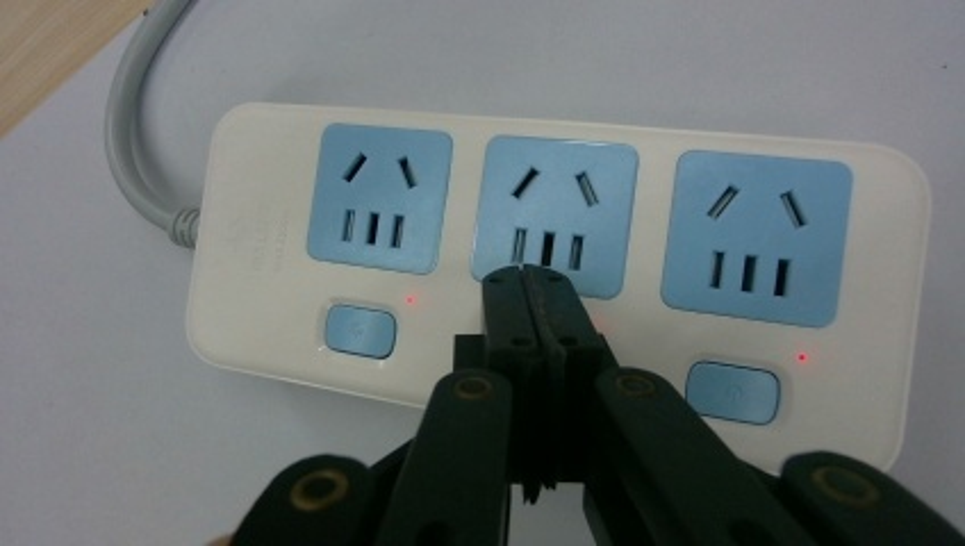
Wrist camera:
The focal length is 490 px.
Suppose the white power strip is pushed on its left side, camera view. Does it slide toward the blue button located at column 358, row 331?
[A] no
[B] yes
A
Sweeping your eyes across this photo in one direction, from which side, right or left, should you start so that the blue button located at column 358, row 331 is seen before the white power strip?
[A] right
[B] left
B
